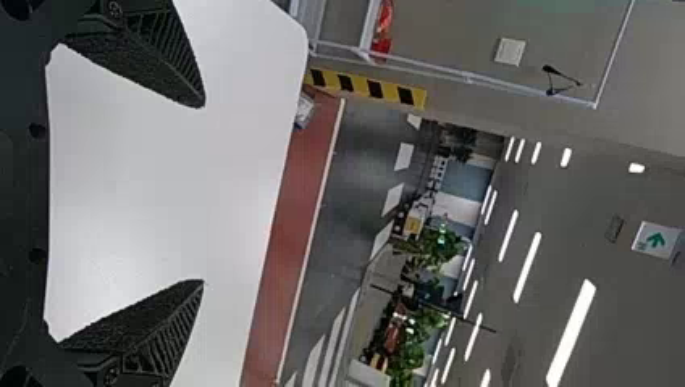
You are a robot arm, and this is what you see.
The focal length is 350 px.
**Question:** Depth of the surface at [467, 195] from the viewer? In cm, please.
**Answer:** Approximately 1140.9 cm

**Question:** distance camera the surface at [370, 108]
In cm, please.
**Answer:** Approximately 402.6 cm

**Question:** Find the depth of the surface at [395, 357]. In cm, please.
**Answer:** Approximately 987.0 cm

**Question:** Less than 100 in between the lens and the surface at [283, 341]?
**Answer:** Nope

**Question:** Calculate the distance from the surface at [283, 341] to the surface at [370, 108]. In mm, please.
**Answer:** Approximately 2648 mm

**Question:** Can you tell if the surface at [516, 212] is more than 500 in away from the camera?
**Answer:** Nope

